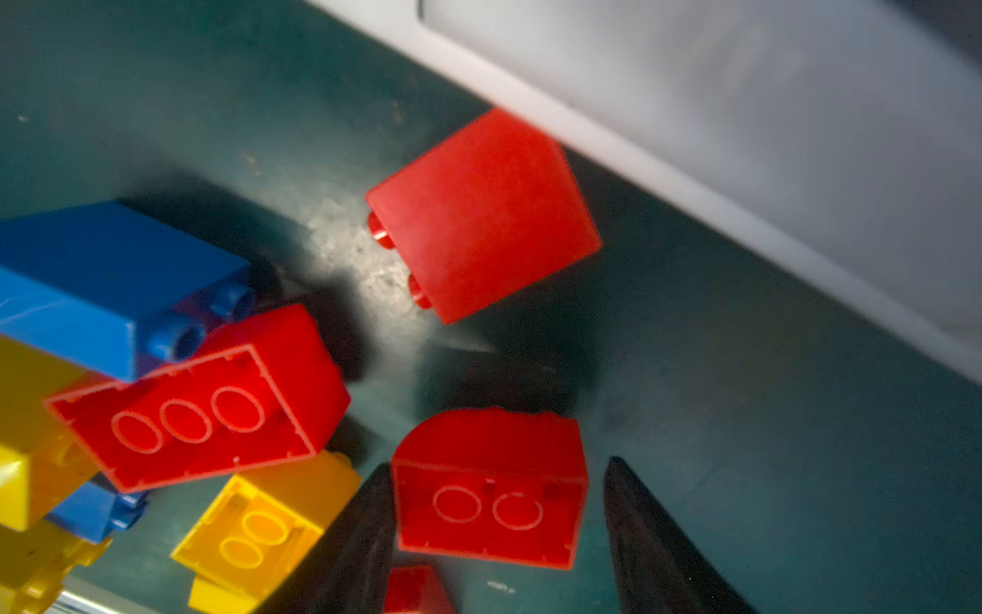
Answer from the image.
If the items were listed from top to bottom as they appear in the image, would the blue lego seen at 117,292 come after the long red lego seen at 489,469?
No.

Suppose the lens faces north horizontally: is the blue lego seen at 117,292 more to the east or west of the image centre?
West.

A person stands across from the camera looking straight at it. To that person, is the longer red lego seen at 482,216 on the right or left side of the blue lego seen at 117,292?
Left.

